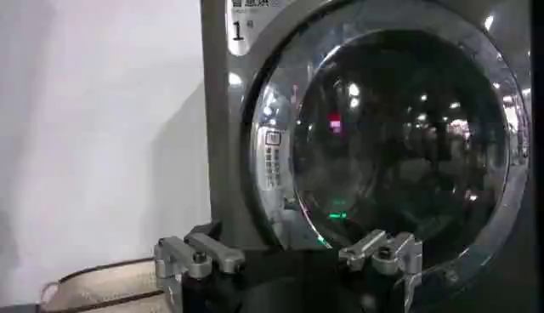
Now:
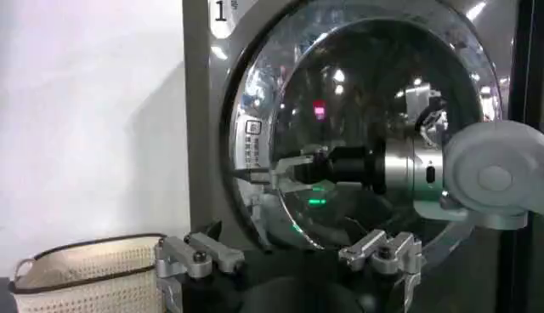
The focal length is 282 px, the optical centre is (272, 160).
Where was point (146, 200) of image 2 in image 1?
[166, 223]
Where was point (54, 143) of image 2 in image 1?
[79, 170]
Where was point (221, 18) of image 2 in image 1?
[238, 37]
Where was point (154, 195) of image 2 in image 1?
[173, 217]
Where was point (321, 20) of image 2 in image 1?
[334, 33]
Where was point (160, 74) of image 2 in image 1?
[177, 99]
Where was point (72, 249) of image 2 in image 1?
[95, 273]
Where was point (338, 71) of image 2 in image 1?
[353, 85]
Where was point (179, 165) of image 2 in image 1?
[198, 187]
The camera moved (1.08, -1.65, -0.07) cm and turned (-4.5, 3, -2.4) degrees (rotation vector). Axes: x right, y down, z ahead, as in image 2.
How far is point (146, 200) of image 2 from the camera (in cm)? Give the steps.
Match in image 1: (166, 223)
Lens distortion: small
Corrected for the turn = (166, 223) rotated by (4.5, -3, 2.4) degrees = (148, 196)
Disparity in y = 196 - 200 = -4 px, too small to triangulate
Depth ~ 123.2 cm
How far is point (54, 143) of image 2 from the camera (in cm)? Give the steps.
Match in image 1: (79, 170)
Lens distortion: small
Corrected for the turn = (79, 170) rotated by (4.5, -3, 2.4) degrees = (56, 139)
Disparity in y = 139 - 143 = -4 px, too small to triangulate
Depth ~ 114.7 cm
